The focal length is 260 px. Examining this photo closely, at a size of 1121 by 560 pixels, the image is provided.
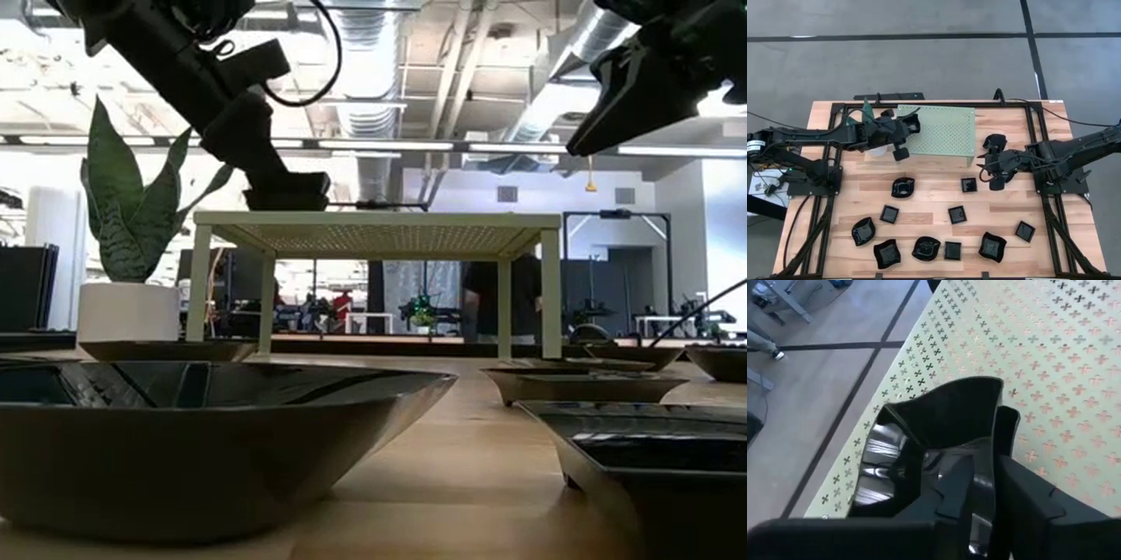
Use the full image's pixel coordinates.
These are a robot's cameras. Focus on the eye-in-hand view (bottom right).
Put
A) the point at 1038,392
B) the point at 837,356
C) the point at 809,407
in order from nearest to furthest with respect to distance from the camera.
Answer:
the point at 1038,392, the point at 809,407, the point at 837,356

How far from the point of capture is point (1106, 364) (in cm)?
14.6

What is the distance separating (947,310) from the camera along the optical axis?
0.824ft

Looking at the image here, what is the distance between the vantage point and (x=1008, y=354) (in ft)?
0.611

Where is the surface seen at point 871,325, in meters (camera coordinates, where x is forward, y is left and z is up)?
(2.508, 0.583, 0.890)

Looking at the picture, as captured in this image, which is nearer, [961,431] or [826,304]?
[961,431]

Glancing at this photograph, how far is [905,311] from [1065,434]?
2439 millimetres

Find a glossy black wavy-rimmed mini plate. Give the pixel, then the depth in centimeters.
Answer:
(933, 433), 14.9 centimeters

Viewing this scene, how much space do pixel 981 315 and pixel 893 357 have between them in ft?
6.263

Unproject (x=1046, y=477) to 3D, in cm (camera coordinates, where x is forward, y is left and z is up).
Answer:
(13.2, -6.0, -3.1)

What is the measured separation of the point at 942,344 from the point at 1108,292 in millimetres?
133

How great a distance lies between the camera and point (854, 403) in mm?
2002

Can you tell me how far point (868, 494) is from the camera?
0.147m

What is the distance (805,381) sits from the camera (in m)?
2.526

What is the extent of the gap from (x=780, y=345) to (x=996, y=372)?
3680 millimetres

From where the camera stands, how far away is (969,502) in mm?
79

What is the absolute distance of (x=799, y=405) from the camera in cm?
236.8
